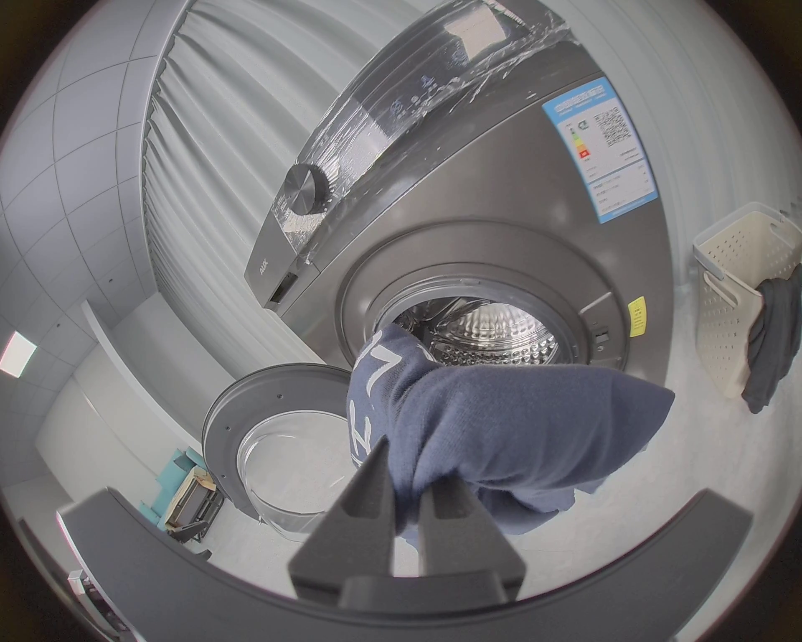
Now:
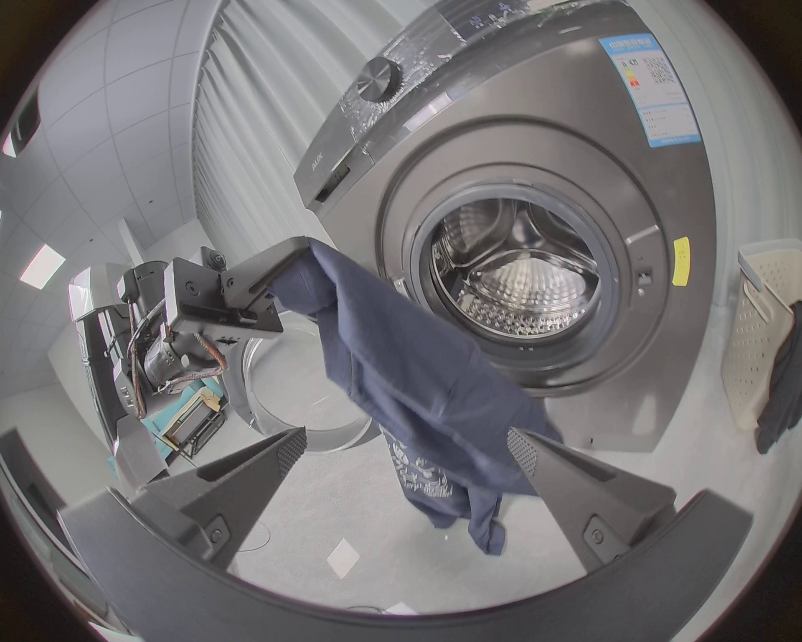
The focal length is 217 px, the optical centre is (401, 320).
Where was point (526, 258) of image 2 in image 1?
[486, 305]
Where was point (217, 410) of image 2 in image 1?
[213, 489]
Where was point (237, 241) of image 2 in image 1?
[203, 314]
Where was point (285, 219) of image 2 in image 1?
[246, 289]
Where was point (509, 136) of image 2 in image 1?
[449, 237]
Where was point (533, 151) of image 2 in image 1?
[475, 248]
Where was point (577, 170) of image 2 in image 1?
[523, 260]
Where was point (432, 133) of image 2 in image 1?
[370, 242]
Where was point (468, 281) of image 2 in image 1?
[435, 332]
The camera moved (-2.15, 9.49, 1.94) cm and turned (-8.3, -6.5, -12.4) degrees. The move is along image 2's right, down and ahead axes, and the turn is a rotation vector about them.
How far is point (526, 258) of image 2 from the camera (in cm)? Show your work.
Same point in image 1: (486, 305)
Lens distortion: too large to triangulate
Estimated depth ≈ 51.0 cm
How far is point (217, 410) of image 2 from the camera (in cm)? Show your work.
Same point in image 1: (213, 489)
Lens distortion: too large to triangulate
Estimated depth ≈ 196.7 cm
